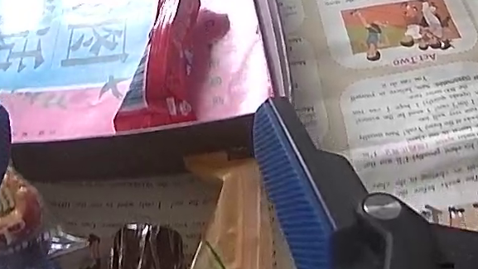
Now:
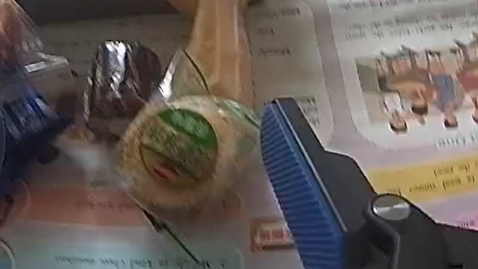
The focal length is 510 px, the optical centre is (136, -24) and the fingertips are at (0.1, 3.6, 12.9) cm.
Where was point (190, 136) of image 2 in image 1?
out of view
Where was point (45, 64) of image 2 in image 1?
[66, 245]
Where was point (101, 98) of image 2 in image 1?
out of view
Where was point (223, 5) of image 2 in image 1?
[245, 186]
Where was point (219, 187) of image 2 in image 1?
out of view
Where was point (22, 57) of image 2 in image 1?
[44, 245]
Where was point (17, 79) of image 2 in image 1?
[40, 261]
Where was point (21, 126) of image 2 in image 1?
out of view
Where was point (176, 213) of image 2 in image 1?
out of view
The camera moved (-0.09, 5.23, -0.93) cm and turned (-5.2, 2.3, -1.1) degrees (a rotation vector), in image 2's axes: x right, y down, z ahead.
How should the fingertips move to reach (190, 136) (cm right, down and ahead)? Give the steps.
In image 1: out of view, so can't triangulate
Estimated depth ≈ 15.1 cm
Right of the camera ≈ 1.7 cm
Down from the camera ≈ 5.0 cm
Offset = (right, down, depth) - fingertips = (1.7, 5.0, 15.1) - (0.1, 3.6, 12.9) = (1.6, 1.4, 2.2) cm
Would the fingertips close on that exact spot? no
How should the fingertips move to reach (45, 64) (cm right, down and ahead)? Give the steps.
In image 1: (66, 245)
Lens distortion: too large to triangulate
Estimated depth ≈ 18.7 cm
Right of the camera = (x - centre x) * depth / focal length = (45 - 136) * 18.7 / 510 = -3.3 cm
Down from the camera = (y - centre y) * depth / focal length = (64 - (-24)) * 18.7 / 510 = 3.2 cm
Offset = (right, down, depth) - fingertips = (-3.3, 3.2, 18.7) - (0.1, 3.6, 12.9) = (-3.4, -0.4, 5.8) cm
Would the fingertips close on that exact spot? no
